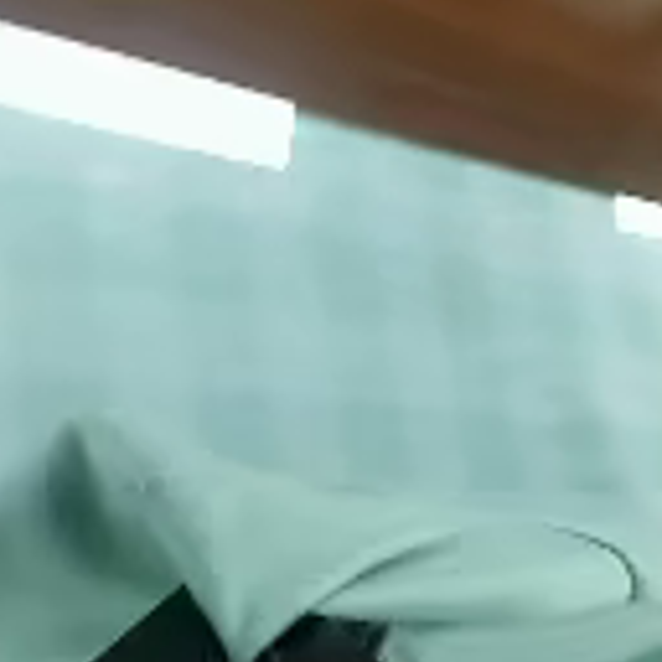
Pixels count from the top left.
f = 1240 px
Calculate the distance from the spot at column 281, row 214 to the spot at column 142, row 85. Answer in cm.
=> roughly 7.8 centimetres
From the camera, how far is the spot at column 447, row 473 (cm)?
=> roughly 54.8 centimetres
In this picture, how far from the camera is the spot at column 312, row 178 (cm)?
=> roughly 53.7 centimetres
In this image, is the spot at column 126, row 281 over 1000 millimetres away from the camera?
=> no
